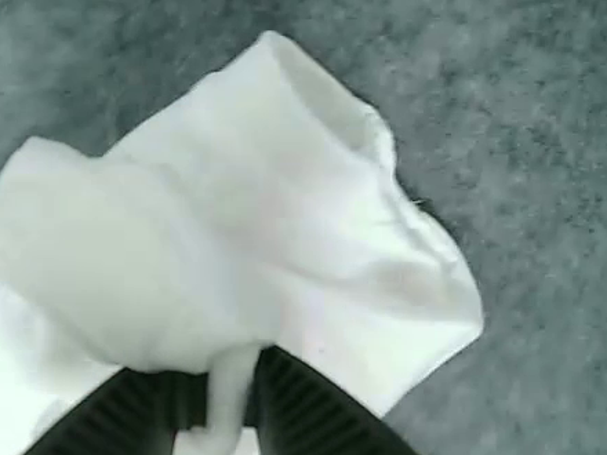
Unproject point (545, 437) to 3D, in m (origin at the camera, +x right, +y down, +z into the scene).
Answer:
(0.081, 0.071, 0.215)

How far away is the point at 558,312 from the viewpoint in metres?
0.208

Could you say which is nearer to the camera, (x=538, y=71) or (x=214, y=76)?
(x=214, y=76)

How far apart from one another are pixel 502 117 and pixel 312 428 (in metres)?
0.130

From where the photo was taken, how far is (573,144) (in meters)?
0.199

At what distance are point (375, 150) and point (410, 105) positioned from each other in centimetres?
2.9

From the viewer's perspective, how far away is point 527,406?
21.3 centimetres

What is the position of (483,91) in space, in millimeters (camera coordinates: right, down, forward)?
(54, -41, 195)

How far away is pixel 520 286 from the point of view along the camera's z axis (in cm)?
20.6

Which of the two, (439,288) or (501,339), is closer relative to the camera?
(439,288)

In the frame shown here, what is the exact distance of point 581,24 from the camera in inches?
7.62

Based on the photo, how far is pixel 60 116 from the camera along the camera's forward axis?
190mm

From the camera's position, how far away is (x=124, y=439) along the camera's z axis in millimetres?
97

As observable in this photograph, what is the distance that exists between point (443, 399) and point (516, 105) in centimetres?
9.7

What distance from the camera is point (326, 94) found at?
0.183 m

